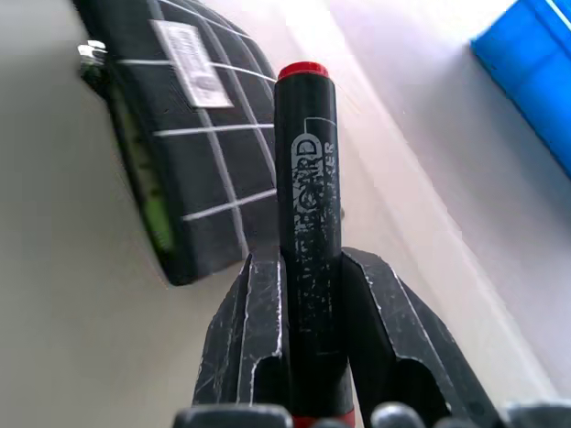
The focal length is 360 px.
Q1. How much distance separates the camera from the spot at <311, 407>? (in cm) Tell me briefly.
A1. The distance between the lens and the spot at <311, 407> is 8.0 centimeters.

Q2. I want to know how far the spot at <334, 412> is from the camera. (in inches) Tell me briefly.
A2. In camera coordinates, the spot at <334, 412> has a depth of 3.1 inches.

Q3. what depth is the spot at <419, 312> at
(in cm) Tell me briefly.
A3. The distance from the camera to the spot at <419, 312> is 6.5 centimeters.

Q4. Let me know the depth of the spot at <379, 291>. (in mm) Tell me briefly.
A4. Along the camera's viewing axis, the spot at <379, 291> is 69 millimeters out.

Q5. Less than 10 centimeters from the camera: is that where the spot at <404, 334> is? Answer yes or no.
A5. yes

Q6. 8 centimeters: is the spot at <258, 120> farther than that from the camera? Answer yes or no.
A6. yes

